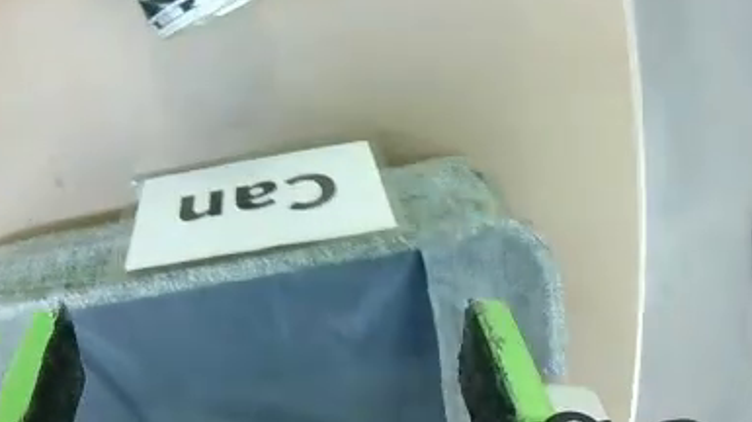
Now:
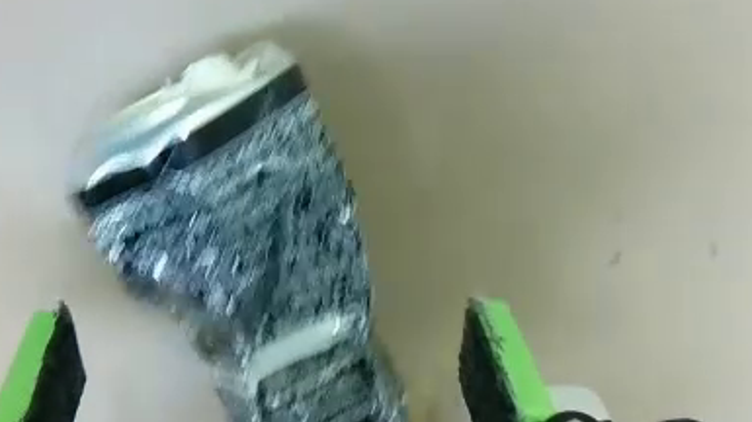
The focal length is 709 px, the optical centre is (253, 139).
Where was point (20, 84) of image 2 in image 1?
out of view
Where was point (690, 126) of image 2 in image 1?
out of view
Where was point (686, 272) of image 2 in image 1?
out of view
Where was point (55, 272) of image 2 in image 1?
out of view
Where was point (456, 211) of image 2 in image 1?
out of view
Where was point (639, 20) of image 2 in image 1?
out of view
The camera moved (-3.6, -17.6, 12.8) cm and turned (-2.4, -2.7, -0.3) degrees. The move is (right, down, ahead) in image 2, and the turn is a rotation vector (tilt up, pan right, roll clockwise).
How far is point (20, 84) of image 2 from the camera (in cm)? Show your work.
Same point in image 1: out of view, so can't triangulate
Depth: about 18.4 cm
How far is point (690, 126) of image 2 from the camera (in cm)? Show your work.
Same point in image 1: out of view, so can't triangulate
Depth: about 17.2 cm
